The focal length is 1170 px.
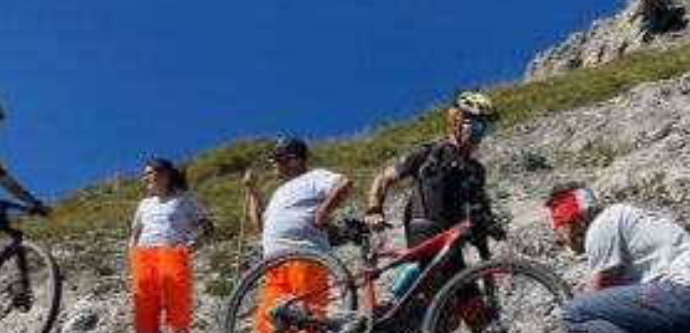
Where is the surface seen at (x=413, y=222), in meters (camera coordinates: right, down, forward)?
(0.62, 0.50, 10.50)

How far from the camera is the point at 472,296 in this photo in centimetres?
960

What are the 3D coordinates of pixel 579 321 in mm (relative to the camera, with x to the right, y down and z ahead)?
(1662, 1100, 8150)

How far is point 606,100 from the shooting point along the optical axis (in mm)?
23948

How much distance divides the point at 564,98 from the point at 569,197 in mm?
17999

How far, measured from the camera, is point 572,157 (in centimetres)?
1952

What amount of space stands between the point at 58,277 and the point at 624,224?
6.29 metres

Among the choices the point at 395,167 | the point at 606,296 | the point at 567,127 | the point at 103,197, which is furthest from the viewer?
the point at 103,197

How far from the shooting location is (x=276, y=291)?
1107 cm

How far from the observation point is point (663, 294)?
785 centimetres

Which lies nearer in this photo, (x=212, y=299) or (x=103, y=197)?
(x=212, y=299)

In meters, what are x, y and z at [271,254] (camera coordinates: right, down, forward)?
(-0.68, 0.84, 11.17)

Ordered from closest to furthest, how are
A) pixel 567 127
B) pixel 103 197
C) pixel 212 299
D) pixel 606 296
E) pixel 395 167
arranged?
1. pixel 606 296
2. pixel 395 167
3. pixel 212 299
4. pixel 567 127
5. pixel 103 197

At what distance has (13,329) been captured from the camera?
13.3 metres

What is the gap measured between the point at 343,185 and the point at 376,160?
47.1 feet

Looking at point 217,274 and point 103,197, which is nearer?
point 217,274

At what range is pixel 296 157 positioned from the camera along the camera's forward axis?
1191 centimetres

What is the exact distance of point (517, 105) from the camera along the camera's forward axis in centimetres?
2738

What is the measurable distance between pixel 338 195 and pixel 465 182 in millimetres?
1423

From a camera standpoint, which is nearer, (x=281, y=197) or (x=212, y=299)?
(x=281, y=197)

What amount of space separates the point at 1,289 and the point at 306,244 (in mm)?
3909

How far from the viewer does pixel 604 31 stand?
47921mm

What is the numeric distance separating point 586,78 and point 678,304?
22442mm
